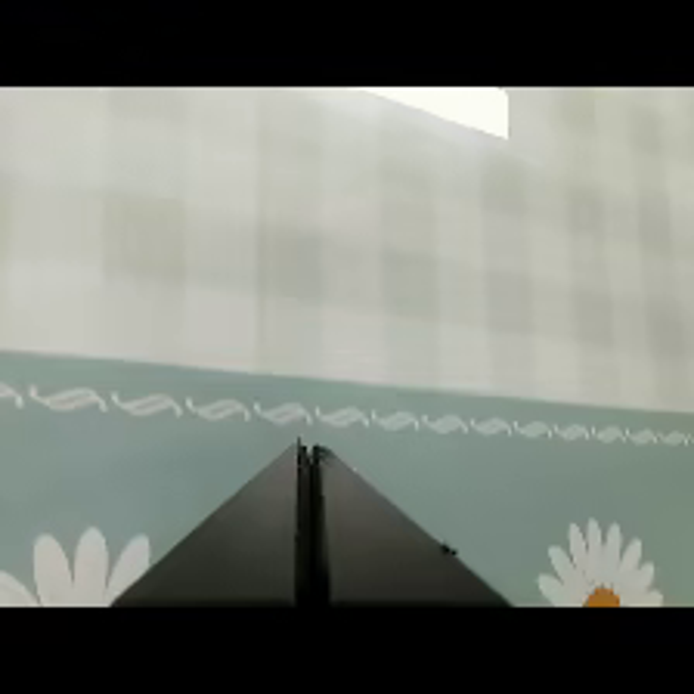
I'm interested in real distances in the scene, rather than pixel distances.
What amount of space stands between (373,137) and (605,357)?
218mm

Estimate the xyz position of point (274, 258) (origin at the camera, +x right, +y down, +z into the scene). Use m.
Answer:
(-0.025, -0.052, 0.383)

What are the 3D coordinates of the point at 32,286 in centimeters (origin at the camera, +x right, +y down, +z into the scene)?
(-12.5, -3.1, 31.9)

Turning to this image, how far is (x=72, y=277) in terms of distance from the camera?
32.8 cm

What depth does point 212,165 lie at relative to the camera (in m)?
0.374

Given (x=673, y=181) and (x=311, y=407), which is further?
(x=673, y=181)

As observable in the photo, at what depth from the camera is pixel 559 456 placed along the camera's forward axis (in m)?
0.462

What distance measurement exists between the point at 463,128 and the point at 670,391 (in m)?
0.241

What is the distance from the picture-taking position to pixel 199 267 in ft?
1.184

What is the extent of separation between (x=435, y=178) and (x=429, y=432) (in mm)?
155

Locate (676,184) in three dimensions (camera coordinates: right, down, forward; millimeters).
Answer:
(277, -137, 583)

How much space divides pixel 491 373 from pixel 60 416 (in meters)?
0.250

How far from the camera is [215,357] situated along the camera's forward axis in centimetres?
35.7

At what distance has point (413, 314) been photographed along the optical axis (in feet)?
1.391

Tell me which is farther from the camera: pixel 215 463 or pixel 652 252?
pixel 652 252

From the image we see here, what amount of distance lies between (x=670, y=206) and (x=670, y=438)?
0.600 feet

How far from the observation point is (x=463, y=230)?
455 millimetres

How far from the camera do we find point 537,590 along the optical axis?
17.03 inches

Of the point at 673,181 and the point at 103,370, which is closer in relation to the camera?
the point at 103,370

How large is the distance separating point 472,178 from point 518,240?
0.051 m

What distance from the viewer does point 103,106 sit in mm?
350
